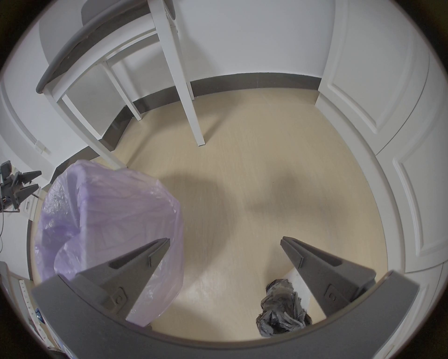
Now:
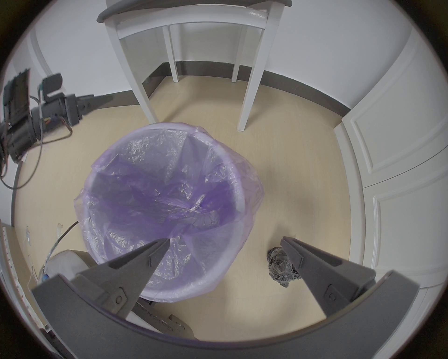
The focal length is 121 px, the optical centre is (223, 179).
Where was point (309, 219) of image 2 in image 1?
[319, 225]
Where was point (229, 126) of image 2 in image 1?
[190, 144]
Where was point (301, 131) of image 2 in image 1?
[275, 120]
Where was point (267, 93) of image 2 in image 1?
[228, 98]
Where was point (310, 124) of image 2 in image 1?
[285, 110]
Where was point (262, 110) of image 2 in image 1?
[224, 115]
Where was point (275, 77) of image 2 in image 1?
[232, 78]
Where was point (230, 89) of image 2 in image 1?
hidden
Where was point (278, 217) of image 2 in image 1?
[271, 237]
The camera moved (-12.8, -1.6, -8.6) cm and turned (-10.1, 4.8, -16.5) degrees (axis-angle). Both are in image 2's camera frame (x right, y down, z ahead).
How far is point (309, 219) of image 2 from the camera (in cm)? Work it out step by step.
In image 1: (319, 225)
Lens distortion: too large to triangulate
Depth ≈ 37.6 cm
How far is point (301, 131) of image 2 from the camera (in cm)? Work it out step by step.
In image 1: (275, 120)
Lens distortion: too large to triangulate
Depth ≈ 49.9 cm
